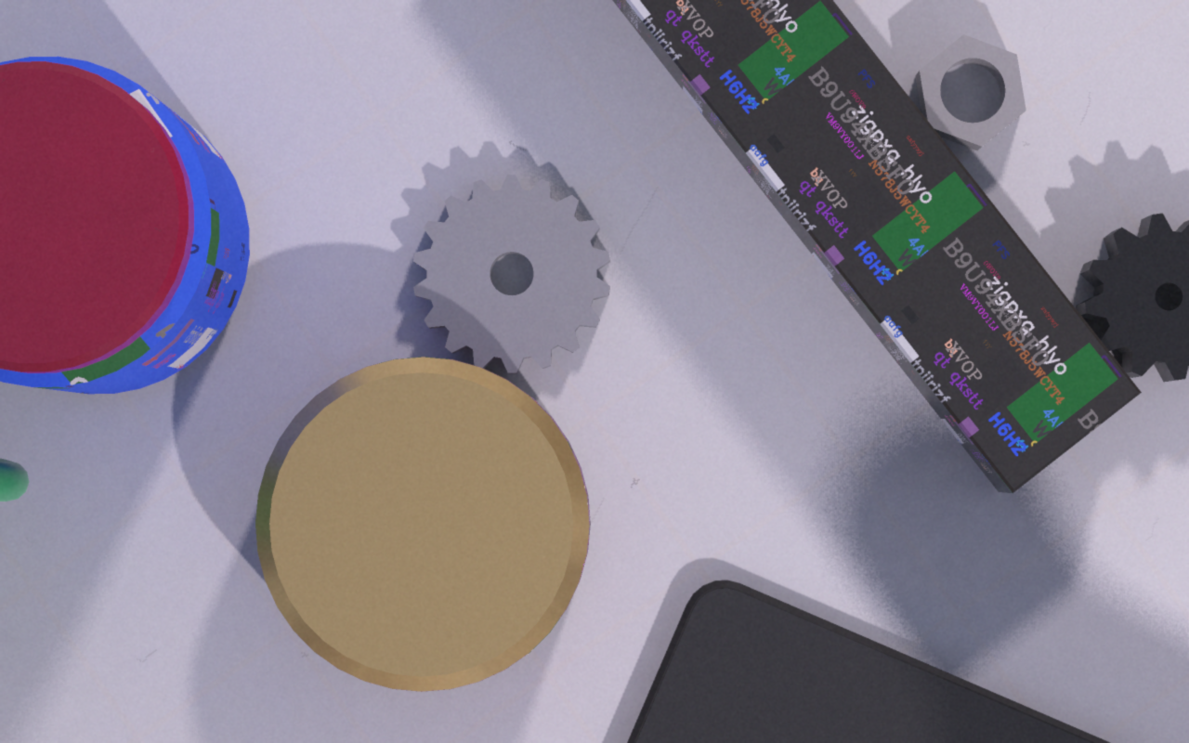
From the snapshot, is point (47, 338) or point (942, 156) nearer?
point (47, 338)

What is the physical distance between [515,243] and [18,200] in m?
0.155

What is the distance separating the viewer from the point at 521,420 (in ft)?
3.037

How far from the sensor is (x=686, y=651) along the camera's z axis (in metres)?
0.951

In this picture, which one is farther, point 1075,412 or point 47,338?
point 1075,412

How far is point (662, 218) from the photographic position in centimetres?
96.2

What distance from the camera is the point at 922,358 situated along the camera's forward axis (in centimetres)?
92.3

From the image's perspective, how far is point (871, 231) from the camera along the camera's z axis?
924 mm

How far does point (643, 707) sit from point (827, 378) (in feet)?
0.324

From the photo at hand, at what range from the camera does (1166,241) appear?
3.087 ft

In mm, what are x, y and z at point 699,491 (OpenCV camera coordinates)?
(28, 32, 960)

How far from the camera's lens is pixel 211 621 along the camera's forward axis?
0.960 metres

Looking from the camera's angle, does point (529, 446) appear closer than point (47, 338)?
No

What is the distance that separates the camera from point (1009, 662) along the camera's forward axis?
37.72 inches

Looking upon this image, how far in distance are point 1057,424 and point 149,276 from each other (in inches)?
9.28

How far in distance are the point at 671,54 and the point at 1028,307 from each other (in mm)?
111

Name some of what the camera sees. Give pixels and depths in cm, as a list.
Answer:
- can (423, 524): 92.5 cm
- gear (1135, 300): 94.1 cm

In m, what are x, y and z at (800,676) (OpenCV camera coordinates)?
(0.054, 0.079, 0.950)
